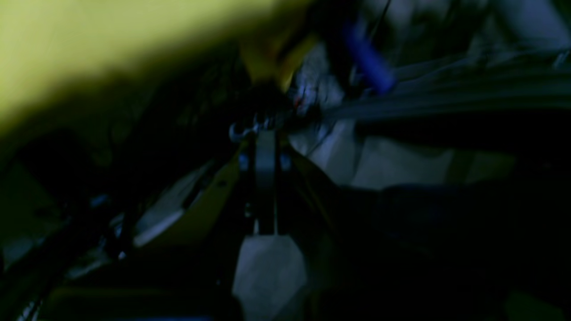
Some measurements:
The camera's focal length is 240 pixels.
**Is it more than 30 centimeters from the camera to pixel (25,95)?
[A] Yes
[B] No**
B

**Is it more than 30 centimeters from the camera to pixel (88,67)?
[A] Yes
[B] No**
B

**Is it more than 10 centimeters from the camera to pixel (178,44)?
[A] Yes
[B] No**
A

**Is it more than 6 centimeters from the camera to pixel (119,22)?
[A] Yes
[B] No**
A

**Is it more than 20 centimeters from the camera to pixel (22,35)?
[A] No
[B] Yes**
A

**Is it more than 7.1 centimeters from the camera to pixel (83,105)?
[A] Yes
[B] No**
A

